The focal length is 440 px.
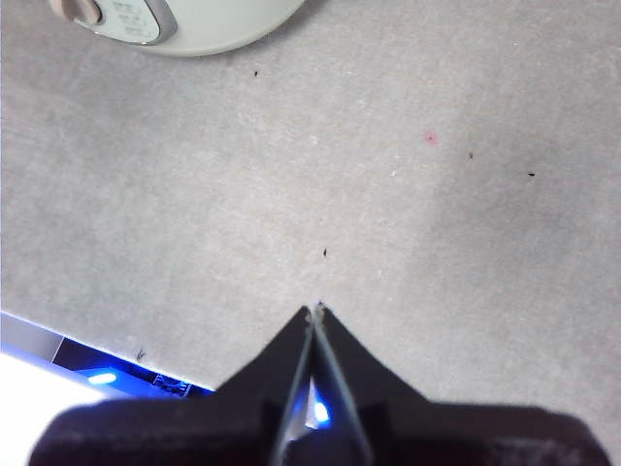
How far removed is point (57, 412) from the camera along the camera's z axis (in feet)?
1.093

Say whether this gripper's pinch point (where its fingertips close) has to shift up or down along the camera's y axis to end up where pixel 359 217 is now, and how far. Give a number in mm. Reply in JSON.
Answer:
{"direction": "up", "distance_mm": 37}

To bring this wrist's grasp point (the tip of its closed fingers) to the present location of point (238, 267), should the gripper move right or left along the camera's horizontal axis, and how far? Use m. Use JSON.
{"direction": "left", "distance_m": 0.065}

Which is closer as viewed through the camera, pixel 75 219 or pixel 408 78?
pixel 75 219

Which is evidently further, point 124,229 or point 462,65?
point 462,65

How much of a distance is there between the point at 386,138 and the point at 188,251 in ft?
0.626

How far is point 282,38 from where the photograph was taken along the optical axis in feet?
1.264

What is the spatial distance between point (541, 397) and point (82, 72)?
0.462 meters

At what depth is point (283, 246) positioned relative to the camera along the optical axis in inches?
14.12

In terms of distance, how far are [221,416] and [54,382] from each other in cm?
35.2

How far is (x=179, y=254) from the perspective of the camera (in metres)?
0.355

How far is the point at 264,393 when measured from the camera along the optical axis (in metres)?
0.080

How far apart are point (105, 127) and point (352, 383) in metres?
0.358

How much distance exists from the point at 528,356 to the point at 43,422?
378 millimetres

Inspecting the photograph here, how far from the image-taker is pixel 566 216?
1.204ft

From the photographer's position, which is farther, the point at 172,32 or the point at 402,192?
the point at 402,192

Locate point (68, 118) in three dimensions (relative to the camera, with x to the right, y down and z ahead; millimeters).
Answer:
(-209, -94, 368)

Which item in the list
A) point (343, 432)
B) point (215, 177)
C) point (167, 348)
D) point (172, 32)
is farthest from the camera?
point (215, 177)

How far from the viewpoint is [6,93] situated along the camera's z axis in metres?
0.369

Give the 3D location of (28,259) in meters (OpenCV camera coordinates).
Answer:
(-0.231, 0.022, 0.350)

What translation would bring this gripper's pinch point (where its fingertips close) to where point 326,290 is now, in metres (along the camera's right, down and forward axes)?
(0.007, 0.022, 0.220)

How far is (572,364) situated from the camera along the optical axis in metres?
0.349

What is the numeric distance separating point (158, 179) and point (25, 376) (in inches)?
7.17

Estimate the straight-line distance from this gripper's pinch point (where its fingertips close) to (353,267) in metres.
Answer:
0.225

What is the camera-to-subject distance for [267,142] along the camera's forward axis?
37.1 centimetres

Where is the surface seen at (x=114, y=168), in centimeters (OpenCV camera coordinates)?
(-16.9, -5.2, 36.4)

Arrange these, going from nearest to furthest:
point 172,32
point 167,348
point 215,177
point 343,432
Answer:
1. point 343,432
2. point 172,32
3. point 167,348
4. point 215,177
